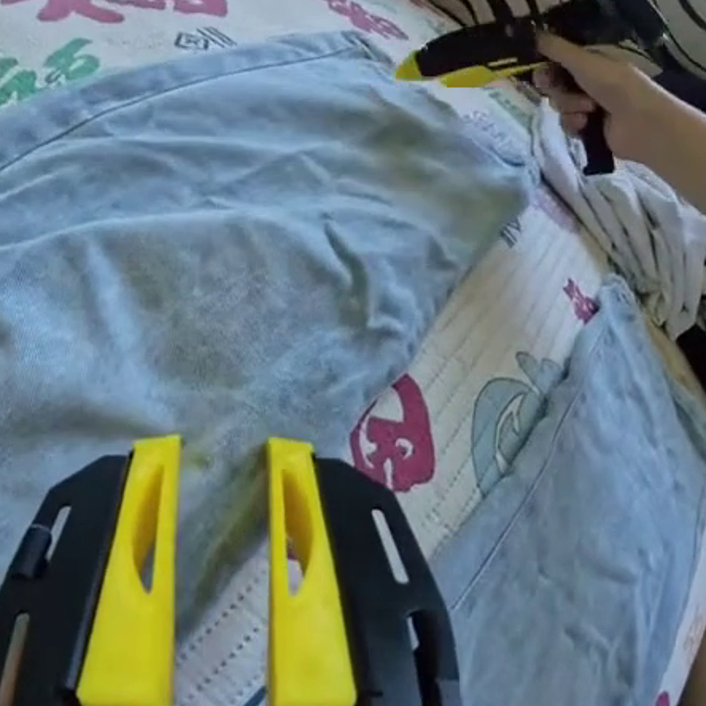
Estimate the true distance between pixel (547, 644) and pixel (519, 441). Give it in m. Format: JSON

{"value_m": 0.121}

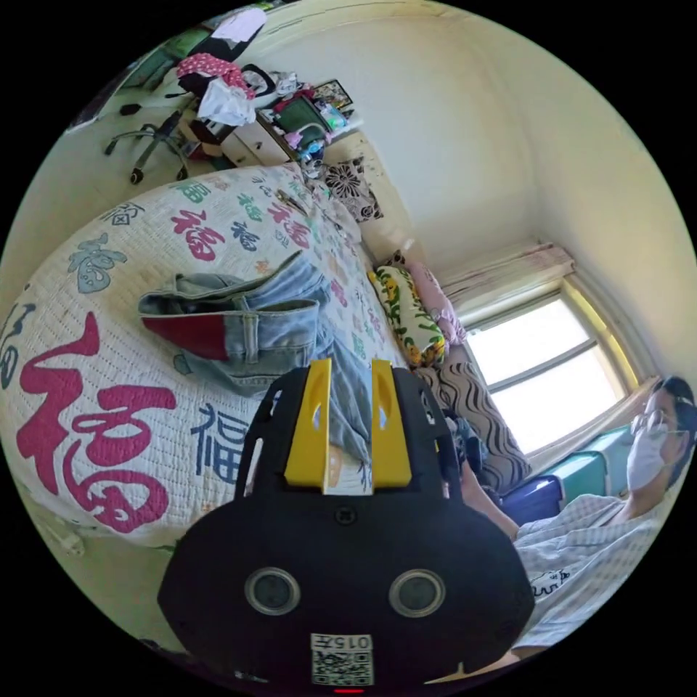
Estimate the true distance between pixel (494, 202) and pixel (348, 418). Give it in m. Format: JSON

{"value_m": 3.030}

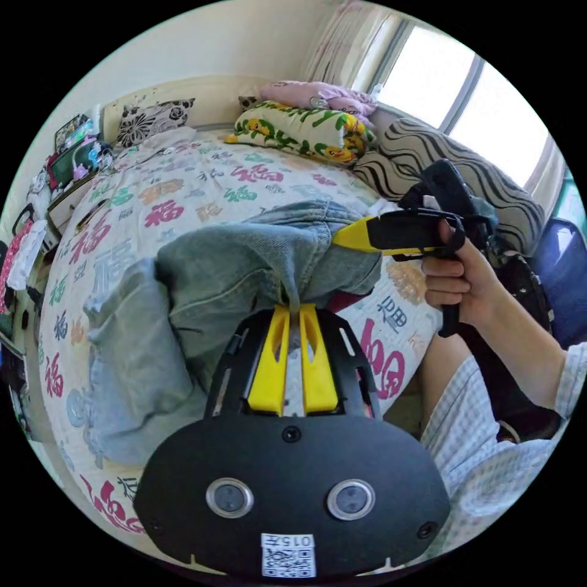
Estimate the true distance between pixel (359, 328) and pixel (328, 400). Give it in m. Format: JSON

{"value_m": 0.323}

